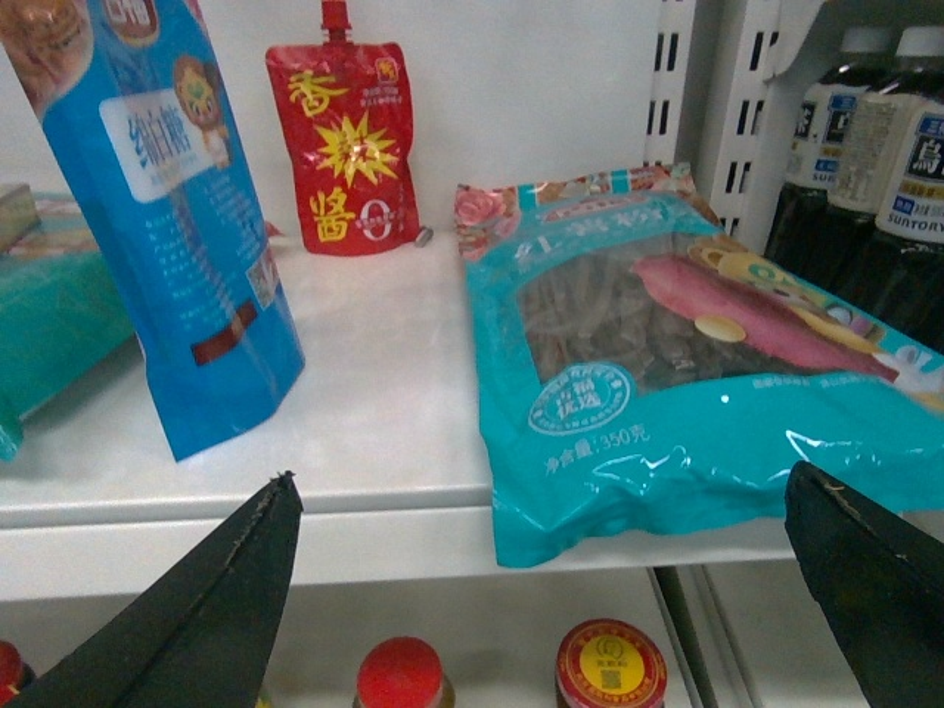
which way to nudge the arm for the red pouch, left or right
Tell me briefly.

Left, judging by the image.

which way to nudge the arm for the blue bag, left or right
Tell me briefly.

Left, judging by the image.

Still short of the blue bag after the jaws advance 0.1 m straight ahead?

Yes

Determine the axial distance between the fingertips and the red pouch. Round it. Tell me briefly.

Roughly 0.39 m ahead of the tips.

